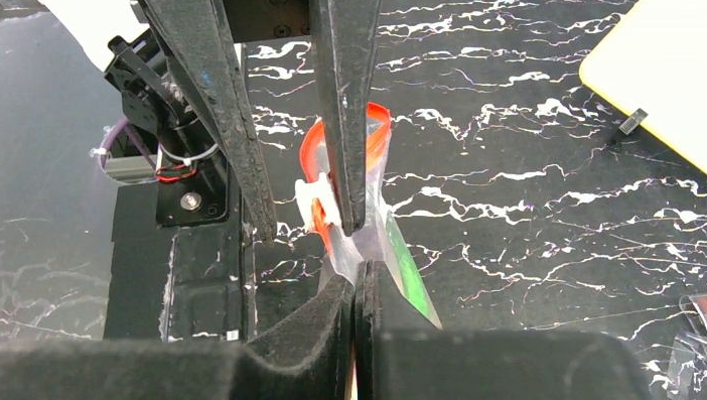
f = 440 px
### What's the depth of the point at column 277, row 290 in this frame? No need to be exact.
~16 inches

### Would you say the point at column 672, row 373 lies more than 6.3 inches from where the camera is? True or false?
true

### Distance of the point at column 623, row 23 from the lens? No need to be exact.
~19 inches

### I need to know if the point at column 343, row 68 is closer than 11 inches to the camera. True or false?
true

